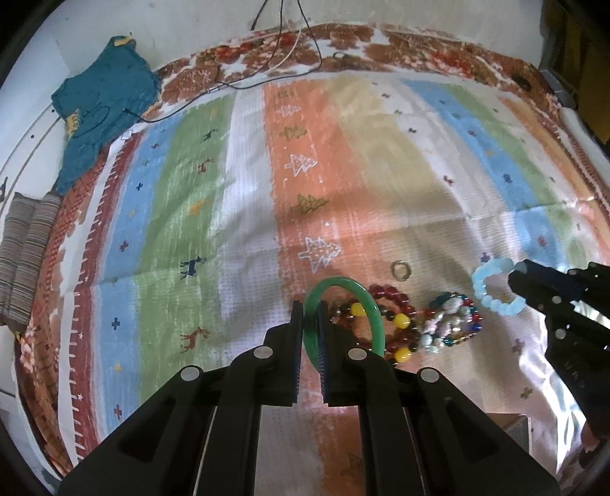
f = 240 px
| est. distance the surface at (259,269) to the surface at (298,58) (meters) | 0.57 |
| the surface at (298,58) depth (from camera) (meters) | 0.46 |
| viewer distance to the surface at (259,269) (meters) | 0.23 |
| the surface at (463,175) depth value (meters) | 0.27 |
